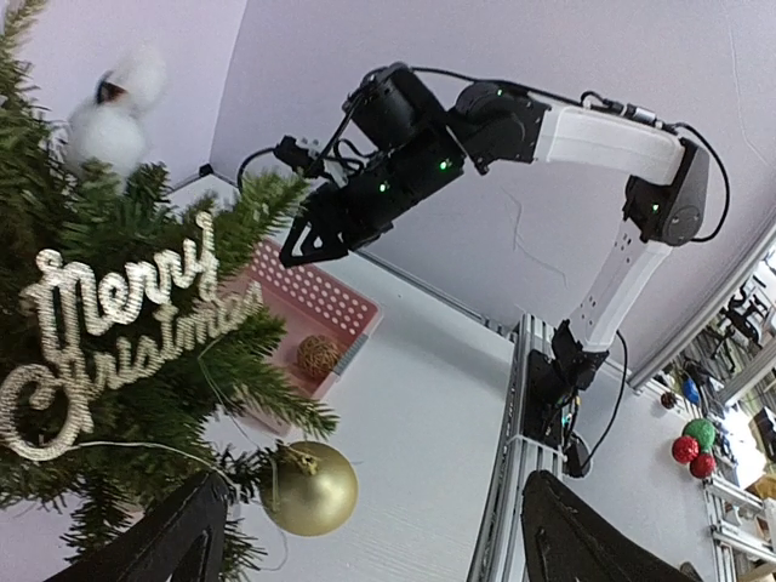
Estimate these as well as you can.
Looking through the back of a transparency of this image, is the fluffy white ornament @ (115, 115) on the right or left of the gold bauble @ (312, 488)?
Answer: right
If the photo were rotated 90 degrees clockwise, which would be further right: the fluffy white ornament @ (115, 115) or the gold bauble @ (312, 488)?
Answer: the fluffy white ornament
If the fluffy white ornament @ (115, 115) were put where the gold bauble @ (312, 488) is and the gold bauble @ (312, 488) where the fluffy white ornament @ (115, 115) is, would the gold bauble @ (312, 488) be moving away from the camera?
Answer: no
